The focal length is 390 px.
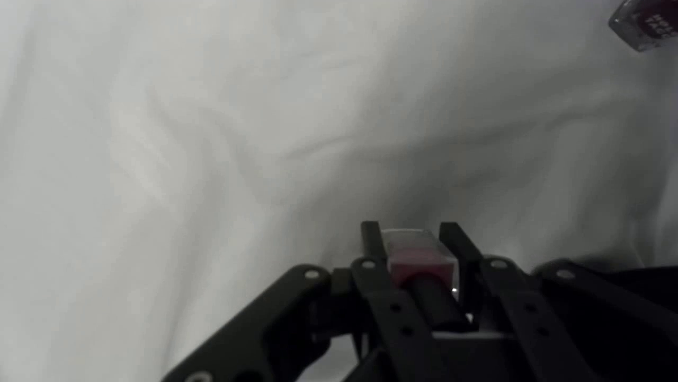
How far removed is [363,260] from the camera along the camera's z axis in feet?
0.426

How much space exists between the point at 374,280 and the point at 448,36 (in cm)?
15.9

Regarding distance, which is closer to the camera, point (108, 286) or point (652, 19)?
point (652, 19)

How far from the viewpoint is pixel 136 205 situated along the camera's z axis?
0.232m

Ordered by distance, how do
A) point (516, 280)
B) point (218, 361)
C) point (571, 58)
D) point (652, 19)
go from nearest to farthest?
point (218, 361) < point (516, 280) < point (652, 19) < point (571, 58)

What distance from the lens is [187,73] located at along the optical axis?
222 mm

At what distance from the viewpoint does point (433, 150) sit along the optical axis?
227 millimetres

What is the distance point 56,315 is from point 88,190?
82 mm

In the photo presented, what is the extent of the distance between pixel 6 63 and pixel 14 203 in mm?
81

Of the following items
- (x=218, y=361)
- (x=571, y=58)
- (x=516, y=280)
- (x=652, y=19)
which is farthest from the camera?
(x=571, y=58)

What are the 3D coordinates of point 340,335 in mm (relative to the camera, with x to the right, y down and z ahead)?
(0, 45, 123)

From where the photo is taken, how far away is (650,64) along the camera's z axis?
8.59 inches

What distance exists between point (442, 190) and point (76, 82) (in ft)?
0.724

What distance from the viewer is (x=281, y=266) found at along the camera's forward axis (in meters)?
0.236

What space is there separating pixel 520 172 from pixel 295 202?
134 mm

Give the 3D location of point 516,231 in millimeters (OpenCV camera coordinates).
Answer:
(105, 23, 233)

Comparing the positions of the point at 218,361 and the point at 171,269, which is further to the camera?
the point at 171,269

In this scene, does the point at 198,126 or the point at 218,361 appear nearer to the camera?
the point at 218,361

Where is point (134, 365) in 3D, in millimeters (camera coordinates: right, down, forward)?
(-129, 108, 243)

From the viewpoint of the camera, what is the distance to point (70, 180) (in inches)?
9.07

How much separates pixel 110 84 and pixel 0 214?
10.5cm

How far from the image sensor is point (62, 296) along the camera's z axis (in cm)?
23.9

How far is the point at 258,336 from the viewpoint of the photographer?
9.3 centimetres
